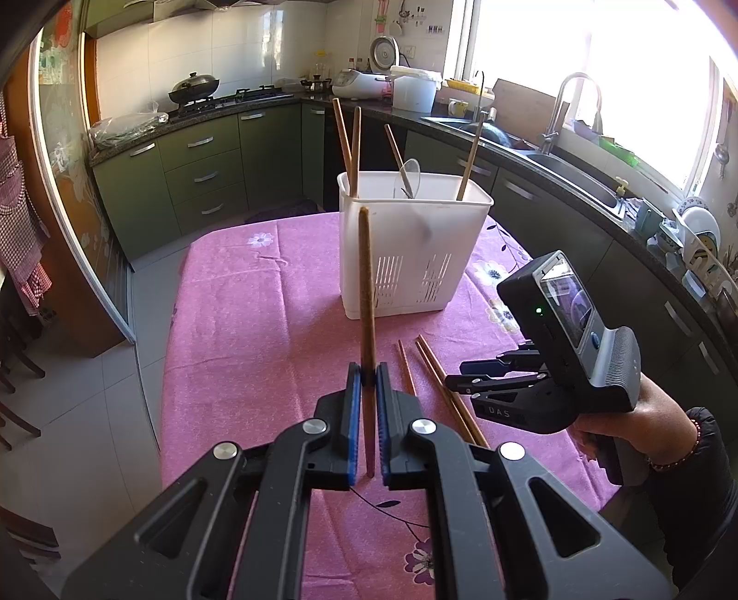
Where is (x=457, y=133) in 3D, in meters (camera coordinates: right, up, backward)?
(0.314, 0.582, -0.816)

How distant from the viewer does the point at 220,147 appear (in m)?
1.26

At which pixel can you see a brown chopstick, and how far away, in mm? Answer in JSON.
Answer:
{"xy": [366, 286], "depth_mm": 139}

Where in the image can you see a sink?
(572, 180)

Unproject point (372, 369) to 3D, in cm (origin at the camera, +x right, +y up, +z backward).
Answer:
(0.3, -3.0, -12.4)

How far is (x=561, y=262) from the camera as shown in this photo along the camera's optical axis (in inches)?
7.03

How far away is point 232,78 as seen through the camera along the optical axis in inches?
53.07

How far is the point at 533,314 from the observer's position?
152 millimetres

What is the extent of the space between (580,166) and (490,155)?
23.09 inches

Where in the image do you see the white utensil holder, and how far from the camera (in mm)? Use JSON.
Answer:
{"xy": [411, 259], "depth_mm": 274}

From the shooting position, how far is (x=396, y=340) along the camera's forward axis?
0.32 meters

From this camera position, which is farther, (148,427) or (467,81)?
(467,81)

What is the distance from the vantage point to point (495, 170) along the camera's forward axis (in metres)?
0.73

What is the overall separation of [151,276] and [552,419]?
72.98 inches

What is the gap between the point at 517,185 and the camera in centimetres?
69.8

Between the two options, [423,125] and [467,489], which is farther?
[423,125]

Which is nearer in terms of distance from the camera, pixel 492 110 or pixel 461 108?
pixel 492 110

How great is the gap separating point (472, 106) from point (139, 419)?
2055 mm

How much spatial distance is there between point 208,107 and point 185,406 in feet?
5.69

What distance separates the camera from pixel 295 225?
1.523 ft
